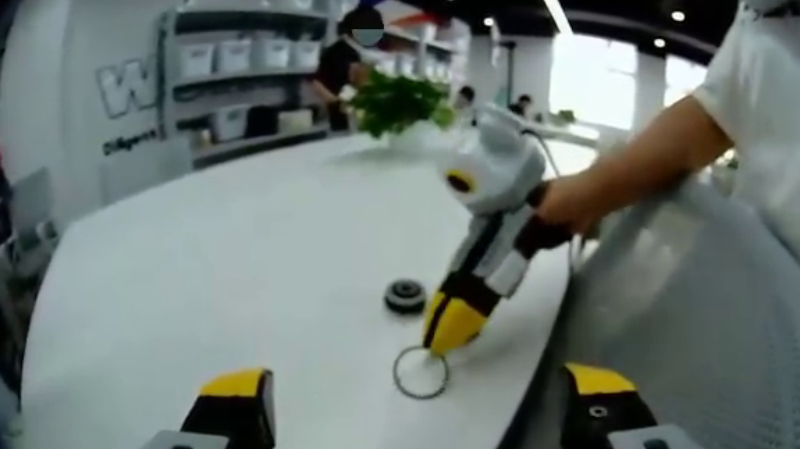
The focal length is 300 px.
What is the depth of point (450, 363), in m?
0.237
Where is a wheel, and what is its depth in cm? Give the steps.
Location: (405, 296)
Edges: (384, 296), (425, 296)
Size in the image = 425 − 384 = 41 px
Actual size ≈ 4.0 cm
Distance from the camera = focal length × actual size / size in the image = 300 × 4.0 / 41 = 29.3 cm
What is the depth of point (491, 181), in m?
0.212
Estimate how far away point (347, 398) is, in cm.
20.2
